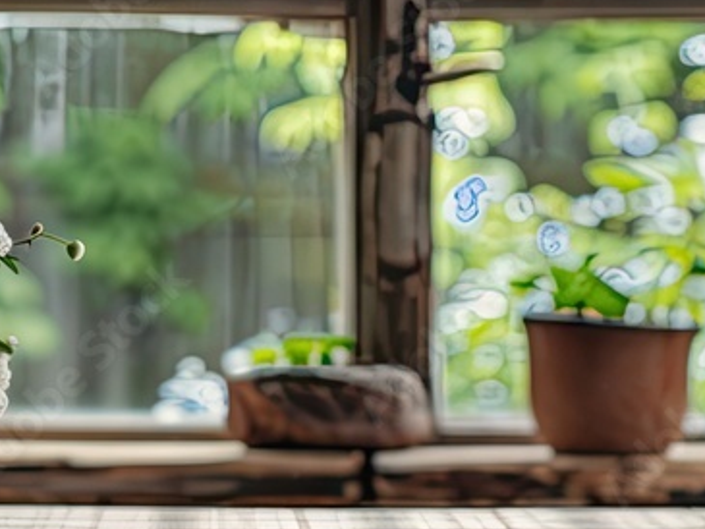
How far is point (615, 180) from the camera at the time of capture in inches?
102

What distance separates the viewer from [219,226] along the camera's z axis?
2768mm

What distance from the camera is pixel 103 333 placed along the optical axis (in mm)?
2773

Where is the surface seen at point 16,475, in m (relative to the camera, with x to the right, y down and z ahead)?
(-0.55, 0.35, 2.47)

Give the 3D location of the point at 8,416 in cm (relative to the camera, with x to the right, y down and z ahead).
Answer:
(-62, 27, 271)

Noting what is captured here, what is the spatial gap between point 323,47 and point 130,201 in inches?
17.6

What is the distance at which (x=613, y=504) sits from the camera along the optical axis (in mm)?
2514

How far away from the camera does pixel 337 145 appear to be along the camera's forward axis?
275 cm

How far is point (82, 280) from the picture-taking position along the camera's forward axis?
2.80 metres

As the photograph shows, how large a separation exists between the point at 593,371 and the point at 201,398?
2.39 feet

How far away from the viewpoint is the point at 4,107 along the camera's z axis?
8.88ft

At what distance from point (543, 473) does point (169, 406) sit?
0.70 metres

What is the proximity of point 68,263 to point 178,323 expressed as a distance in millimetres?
241

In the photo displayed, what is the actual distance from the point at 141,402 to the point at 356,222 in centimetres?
51

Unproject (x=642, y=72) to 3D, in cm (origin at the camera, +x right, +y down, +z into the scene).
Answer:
(52, -35, 279)

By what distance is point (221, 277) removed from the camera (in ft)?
9.07

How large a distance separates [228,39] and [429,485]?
0.87 meters

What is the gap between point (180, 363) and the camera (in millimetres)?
2766
